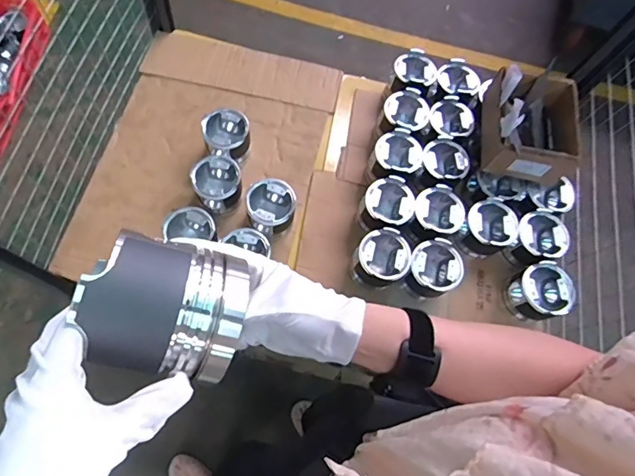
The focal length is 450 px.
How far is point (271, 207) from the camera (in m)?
0.882
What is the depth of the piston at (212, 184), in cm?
95.8
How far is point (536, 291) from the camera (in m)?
0.846
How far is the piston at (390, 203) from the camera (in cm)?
94.9
